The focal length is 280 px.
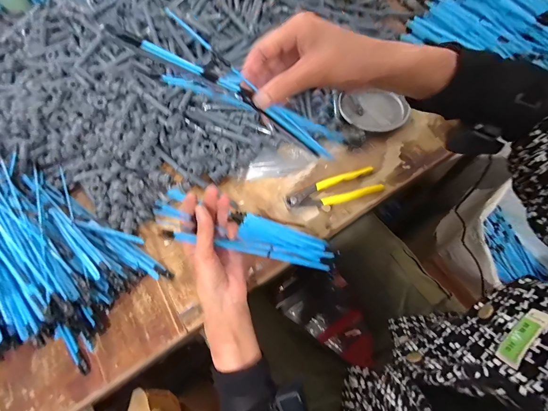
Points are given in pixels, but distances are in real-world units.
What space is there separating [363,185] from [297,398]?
0.335 m

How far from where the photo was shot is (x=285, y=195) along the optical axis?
48.2 cm

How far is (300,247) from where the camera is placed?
0.422 metres

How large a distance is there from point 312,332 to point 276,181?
31.69 inches

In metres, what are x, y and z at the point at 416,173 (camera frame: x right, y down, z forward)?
(0.250, -0.057, 0.500)

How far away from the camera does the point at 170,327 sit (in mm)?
402

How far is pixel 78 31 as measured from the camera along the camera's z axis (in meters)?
0.591

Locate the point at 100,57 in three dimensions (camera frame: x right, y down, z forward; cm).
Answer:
(-34.5, -29.4, 56.4)

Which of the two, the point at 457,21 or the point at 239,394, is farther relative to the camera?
the point at 457,21

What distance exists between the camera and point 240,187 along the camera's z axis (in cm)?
49.4

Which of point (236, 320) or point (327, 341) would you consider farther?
point (327, 341)

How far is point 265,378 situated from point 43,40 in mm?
762

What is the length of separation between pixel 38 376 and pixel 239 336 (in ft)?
0.954

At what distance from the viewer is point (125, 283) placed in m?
0.421

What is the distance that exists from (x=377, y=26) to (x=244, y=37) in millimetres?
322

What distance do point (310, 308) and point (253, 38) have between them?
96.9cm

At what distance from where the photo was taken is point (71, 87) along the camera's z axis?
546 millimetres

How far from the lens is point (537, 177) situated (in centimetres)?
29.1

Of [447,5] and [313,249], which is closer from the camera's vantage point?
[313,249]

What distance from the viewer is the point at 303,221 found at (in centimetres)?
46.2

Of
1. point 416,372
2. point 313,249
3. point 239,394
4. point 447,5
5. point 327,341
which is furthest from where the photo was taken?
point 327,341

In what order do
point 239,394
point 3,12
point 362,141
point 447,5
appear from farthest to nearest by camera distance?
point 3,12
point 447,5
point 362,141
point 239,394

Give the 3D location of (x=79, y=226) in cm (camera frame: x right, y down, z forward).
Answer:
(-30.0, 3.2, 43.9)
